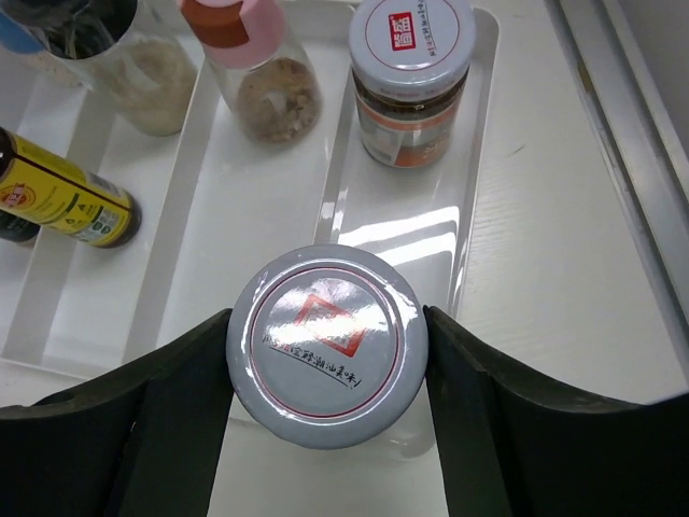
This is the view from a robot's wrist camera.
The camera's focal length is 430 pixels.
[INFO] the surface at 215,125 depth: 0.306m.
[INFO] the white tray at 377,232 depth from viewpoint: 0.276m.
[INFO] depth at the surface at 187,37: 0.324m.
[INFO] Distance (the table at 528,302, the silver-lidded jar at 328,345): 0.183m.
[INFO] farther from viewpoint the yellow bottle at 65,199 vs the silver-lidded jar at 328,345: The yellow bottle.
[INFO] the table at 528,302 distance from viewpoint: 0.259m.
